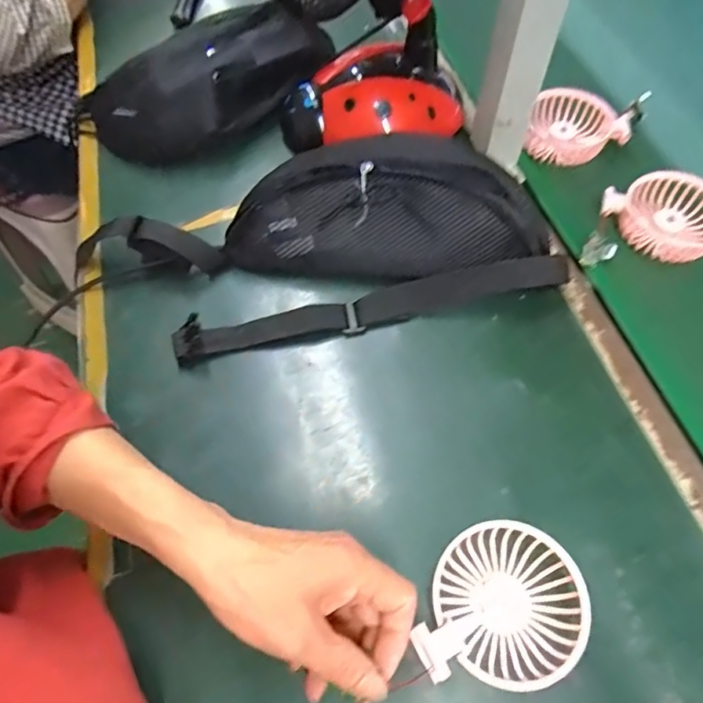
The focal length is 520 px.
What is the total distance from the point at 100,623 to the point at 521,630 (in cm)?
25.9

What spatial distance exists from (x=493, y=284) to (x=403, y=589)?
24.7cm

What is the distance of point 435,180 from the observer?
422 mm

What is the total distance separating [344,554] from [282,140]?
44.7 cm

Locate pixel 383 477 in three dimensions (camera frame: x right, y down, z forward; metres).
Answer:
(0.023, 0.093, 0.381)

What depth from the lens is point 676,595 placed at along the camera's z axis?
0.331 metres

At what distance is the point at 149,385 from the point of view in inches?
16.57

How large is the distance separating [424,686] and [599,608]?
121 mm

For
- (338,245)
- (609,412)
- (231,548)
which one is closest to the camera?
(231,548)

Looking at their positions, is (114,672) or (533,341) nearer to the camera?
(114,672)

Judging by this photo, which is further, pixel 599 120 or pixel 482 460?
pixel 599 120

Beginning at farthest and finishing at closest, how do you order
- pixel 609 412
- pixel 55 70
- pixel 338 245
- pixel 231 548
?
pixel 55 70
pixel 338 245
pixel 609 412
pixel 231 548

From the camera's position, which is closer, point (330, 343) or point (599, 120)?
point (330, 343)

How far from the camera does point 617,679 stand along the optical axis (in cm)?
31.1

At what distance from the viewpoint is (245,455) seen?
397mm

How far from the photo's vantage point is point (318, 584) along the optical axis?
26.5 centimetres

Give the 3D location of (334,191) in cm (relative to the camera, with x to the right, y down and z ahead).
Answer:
(-1.4, -13.5, 43.5)

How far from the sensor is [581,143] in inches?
20.44

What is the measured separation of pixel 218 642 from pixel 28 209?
2.734 ft

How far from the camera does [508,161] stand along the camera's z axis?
0.510 m

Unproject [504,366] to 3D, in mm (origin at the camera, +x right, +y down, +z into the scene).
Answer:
(123, 12, 416)

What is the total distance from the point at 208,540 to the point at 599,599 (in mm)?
250

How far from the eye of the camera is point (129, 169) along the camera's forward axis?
0.573 meters
